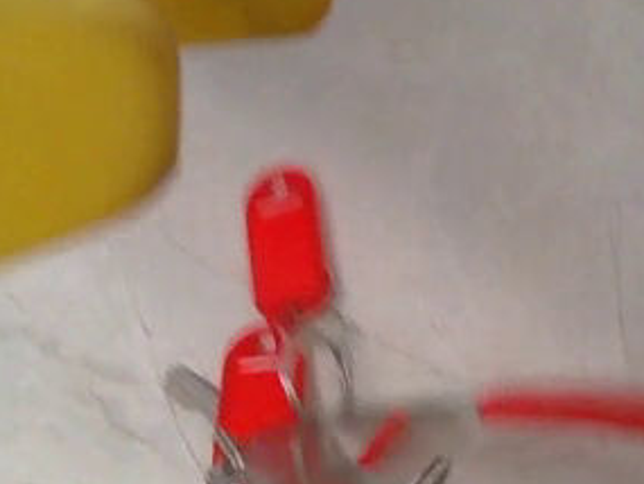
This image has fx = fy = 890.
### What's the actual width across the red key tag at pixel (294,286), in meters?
Around 0.021 m.

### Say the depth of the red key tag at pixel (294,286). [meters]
Around 0.237 m.

